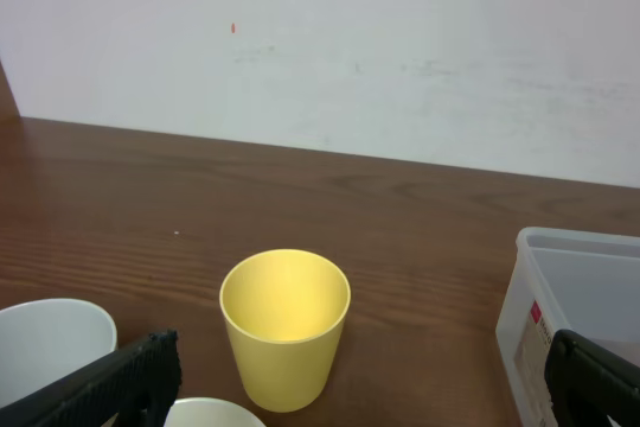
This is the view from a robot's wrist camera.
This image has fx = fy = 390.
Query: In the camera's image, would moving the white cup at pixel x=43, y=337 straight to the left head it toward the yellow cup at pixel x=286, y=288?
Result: no
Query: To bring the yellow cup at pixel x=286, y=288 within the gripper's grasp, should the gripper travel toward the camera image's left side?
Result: yes
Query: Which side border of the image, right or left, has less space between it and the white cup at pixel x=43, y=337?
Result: left
